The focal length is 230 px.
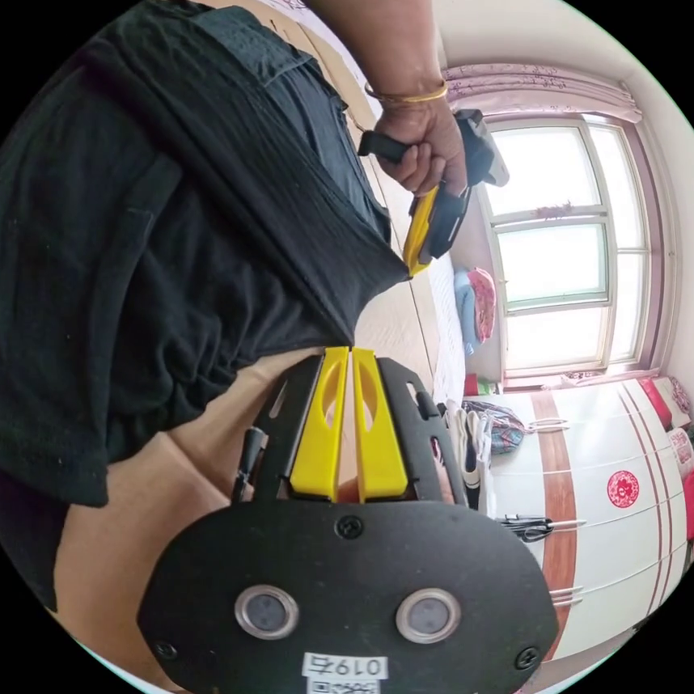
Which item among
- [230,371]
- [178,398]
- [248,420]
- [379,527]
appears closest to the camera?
[379,527]

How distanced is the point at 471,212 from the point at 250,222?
9.344ft

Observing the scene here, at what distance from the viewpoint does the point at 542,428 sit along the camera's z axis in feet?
6.18

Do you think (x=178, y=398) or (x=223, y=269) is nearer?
(x=178, y=398)

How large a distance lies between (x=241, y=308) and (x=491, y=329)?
261.3 centimetres

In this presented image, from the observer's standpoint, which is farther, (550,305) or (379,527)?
(550,305)

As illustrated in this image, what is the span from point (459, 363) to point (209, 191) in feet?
6.48

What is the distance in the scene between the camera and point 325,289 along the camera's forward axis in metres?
0.23

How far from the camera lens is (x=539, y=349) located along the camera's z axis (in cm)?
273.9

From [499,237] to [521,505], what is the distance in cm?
300.2

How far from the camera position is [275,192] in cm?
18.4

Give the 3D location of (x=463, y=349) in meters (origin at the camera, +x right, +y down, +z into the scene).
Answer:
(1.180, 0.016, 2.129)

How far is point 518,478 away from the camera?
1.57 meters

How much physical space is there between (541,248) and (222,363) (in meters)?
3.53

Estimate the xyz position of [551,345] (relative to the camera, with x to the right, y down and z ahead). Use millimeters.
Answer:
(3117, -38, 2623)

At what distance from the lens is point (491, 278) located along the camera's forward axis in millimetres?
2026

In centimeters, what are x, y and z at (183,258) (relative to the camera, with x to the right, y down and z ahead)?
(-9.9, -5.4, 11.0)

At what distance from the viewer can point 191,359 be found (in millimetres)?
95

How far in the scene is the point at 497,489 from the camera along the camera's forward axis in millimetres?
1583

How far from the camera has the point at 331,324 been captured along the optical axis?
237 millimetres

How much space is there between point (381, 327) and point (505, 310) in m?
3.09

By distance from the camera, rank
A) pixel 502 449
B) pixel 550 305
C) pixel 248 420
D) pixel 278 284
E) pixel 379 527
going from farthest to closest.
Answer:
pixel 550 305 → pixel 502 449 → pixel 278 284 → pixel 248 420 → pixel 379 527

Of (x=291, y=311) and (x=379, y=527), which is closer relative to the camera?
(x=379, y=527)
